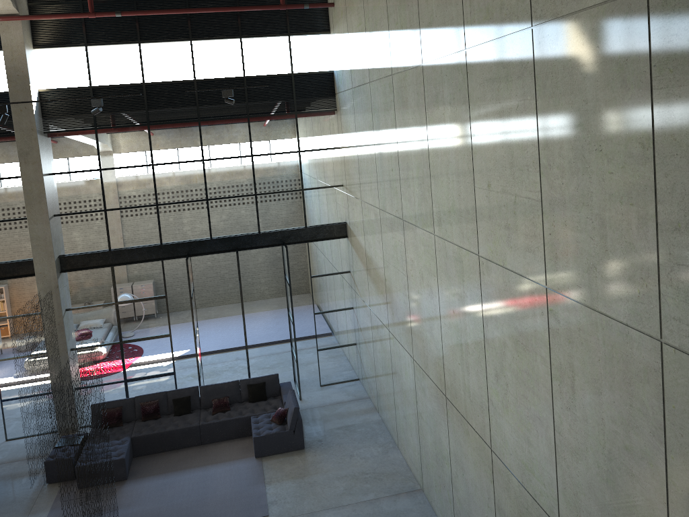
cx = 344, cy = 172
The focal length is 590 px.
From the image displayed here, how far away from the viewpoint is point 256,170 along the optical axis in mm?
13400

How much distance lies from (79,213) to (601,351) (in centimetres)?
1117

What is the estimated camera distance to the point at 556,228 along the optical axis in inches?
197

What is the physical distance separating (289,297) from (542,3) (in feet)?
33.5

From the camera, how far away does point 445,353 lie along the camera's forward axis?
802cm

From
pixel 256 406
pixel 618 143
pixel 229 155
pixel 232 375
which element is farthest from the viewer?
pixel 232 375

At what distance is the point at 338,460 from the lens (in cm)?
1089

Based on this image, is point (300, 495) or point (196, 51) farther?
point (196, 51)

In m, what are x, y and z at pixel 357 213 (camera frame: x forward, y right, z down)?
(12.58, 0.28, 0.87)

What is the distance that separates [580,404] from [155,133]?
10.4 meters

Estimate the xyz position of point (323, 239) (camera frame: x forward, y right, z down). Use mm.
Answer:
(13722, -477, 1575)

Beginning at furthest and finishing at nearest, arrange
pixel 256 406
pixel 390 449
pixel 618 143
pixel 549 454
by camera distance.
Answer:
pixel 256 406, pixel 390 449, pixel 549 454, pixel 618 143

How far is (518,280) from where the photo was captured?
5765 millimetres

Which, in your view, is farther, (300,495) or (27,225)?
(27,225)

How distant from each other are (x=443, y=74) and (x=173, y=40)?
771 centimetres

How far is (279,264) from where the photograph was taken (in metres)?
21.6

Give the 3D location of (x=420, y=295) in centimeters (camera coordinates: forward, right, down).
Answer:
(885, 114, 184)

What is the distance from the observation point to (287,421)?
11.4 metres

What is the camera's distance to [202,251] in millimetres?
13247

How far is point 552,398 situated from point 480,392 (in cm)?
171

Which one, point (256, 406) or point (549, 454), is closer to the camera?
point (549, 454)

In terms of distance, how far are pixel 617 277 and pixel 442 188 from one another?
3.39m

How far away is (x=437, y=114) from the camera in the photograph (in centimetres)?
745
